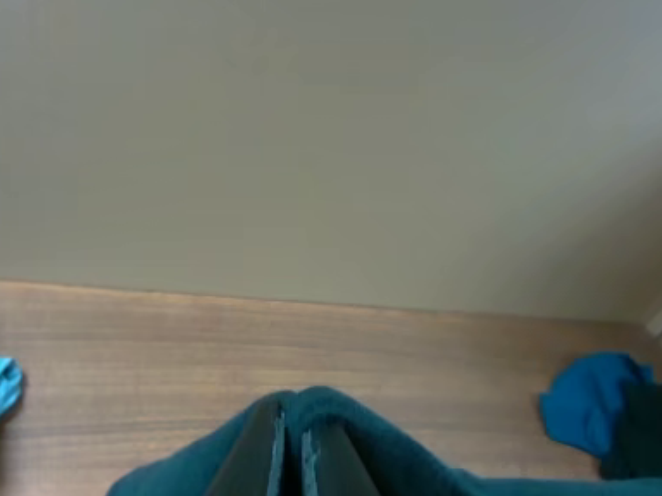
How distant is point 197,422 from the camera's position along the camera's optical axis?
67.4cm

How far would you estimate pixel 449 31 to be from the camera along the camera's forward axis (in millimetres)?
620

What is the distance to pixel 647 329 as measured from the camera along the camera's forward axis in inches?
44.81

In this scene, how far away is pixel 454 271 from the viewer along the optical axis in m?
0.918

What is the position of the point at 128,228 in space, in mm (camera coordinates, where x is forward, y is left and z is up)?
(727, 269, 26)

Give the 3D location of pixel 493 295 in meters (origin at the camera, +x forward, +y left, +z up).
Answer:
(0.984, -0.278, -0.081)

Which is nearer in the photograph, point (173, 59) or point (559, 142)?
point (173, 59)

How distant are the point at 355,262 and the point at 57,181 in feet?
1.416

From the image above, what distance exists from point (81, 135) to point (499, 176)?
1.796ft

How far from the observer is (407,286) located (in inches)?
36.27

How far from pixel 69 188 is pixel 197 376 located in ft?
0.942

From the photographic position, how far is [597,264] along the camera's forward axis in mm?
984

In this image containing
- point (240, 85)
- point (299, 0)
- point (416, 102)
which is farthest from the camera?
point (416, 102)

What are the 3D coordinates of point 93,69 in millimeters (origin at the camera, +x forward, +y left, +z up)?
(569, 250, 188)

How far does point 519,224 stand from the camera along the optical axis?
0.873 m

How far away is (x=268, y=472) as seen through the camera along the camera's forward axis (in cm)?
6.9

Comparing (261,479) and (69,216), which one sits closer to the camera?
(261,479)

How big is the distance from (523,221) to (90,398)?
65.3 centimetres

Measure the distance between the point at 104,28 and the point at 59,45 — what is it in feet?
0.166

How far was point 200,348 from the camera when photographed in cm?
76.3

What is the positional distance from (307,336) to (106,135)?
407mm

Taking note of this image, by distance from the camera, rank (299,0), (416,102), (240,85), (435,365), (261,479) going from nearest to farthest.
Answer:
(261,479) → (299,0) → (240,85) → (416,102) → (435,365)

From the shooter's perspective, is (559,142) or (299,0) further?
(559,142)
